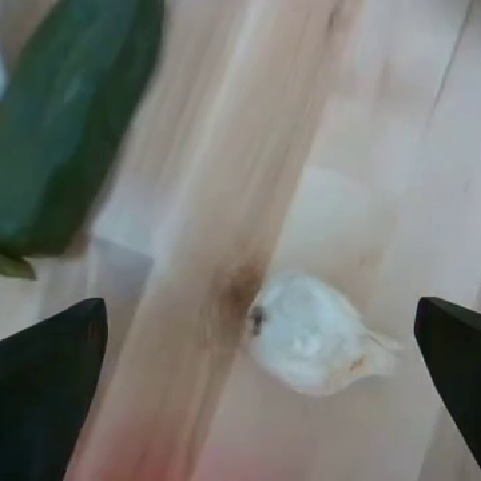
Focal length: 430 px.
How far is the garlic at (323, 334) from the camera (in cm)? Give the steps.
Real size ~ 3.5 cm
Edge pixels: (286, 385), (348, 301)
Size in the image = sqrt((348 - 286)**2 + (385 - 301)**2) = 104 px
Distance = focal length * real size / size in the image = 430 * 3.5 / 104 = 14.5 cm
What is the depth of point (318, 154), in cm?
18.0
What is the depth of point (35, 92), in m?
0.145
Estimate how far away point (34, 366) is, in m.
0.074
